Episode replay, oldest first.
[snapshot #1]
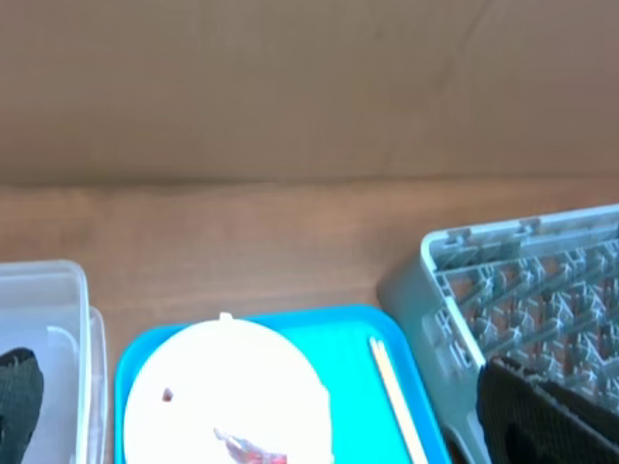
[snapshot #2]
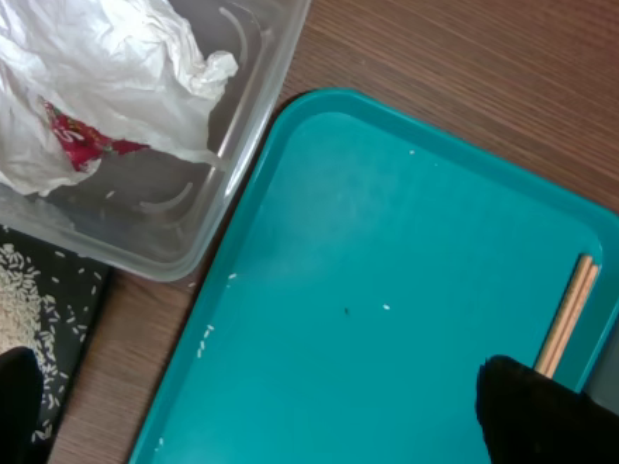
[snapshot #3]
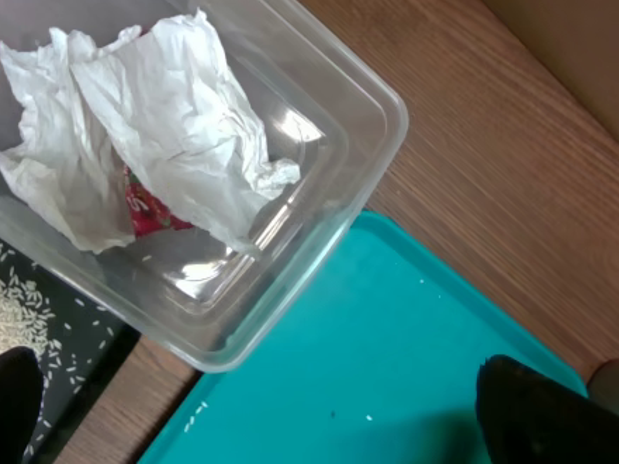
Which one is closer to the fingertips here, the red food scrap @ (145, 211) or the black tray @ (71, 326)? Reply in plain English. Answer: Go with the red food scrap.
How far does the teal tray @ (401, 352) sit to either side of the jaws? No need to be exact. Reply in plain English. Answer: About 11 centimeters right, I think.
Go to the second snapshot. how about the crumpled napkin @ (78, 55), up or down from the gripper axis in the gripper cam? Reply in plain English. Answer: The gripper should go up.
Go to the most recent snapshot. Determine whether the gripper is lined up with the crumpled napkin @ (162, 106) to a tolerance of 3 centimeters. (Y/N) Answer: N.
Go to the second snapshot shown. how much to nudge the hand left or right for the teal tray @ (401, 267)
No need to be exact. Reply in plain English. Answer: Something like 10 centimeters right.
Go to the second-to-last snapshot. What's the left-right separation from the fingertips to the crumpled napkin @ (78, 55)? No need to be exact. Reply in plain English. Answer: Close to 11 centimeters left.
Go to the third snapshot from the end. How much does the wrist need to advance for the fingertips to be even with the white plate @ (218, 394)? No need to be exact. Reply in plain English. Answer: About 25 centimeters.
